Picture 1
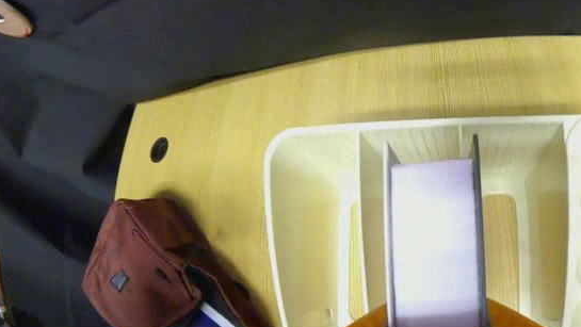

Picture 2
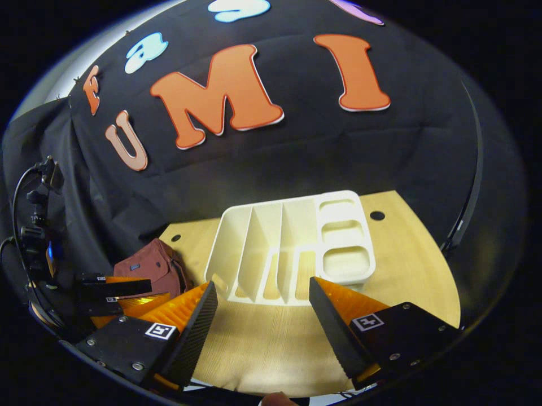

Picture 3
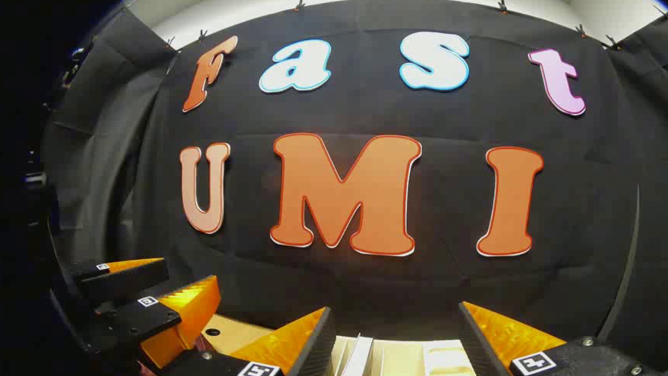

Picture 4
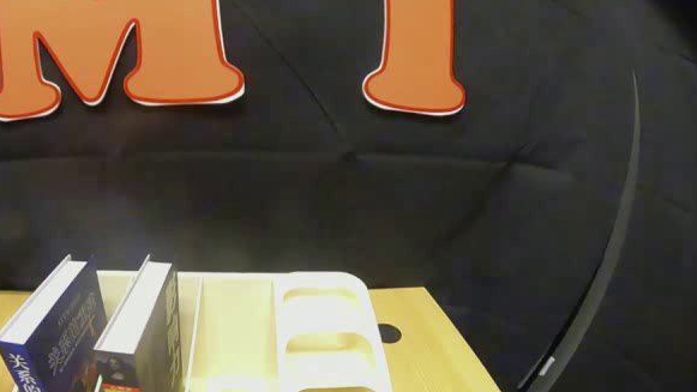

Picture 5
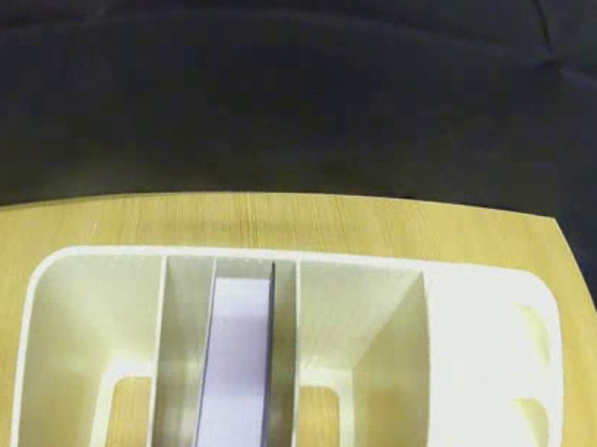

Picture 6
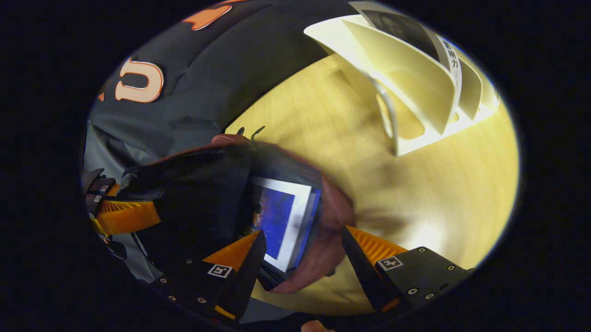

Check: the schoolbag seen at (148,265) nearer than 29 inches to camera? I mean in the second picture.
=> yes
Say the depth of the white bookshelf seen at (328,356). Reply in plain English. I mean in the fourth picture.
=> 13.2 inches.
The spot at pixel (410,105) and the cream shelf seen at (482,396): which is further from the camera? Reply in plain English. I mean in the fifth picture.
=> That's the spot at pixel (410,105).
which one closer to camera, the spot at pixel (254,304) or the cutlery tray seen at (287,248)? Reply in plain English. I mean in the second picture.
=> Pretty sure it's the spot at pixel (254,304).
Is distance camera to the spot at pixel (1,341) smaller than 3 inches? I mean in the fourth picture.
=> no
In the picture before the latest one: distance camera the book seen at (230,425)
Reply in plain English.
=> About 6.4 inches.
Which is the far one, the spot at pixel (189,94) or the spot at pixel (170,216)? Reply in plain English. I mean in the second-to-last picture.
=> Farther: the spot at pixel (170,216)
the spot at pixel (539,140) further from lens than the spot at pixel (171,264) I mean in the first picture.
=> no
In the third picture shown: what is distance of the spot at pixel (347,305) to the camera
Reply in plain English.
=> Maybe 23.2 inches.
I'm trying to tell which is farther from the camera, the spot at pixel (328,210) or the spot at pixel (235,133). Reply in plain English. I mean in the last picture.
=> It would be the spot at pixel (235,133).
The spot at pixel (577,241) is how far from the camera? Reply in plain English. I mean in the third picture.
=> About 16.6 inches.
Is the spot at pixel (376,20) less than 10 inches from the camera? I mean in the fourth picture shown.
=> no
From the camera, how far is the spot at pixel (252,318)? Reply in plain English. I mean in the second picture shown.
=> 13.8 inches.
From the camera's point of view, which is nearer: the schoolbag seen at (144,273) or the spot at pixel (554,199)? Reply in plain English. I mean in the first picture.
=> The spot at pixel (554,199).
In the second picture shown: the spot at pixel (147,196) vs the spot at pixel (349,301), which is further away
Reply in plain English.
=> I'd go with the spot at pixel (147,196).
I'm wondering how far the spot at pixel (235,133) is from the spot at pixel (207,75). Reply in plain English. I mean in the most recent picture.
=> The distance is about 10.7 inches.
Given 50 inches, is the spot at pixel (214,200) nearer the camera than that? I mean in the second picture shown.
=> yes
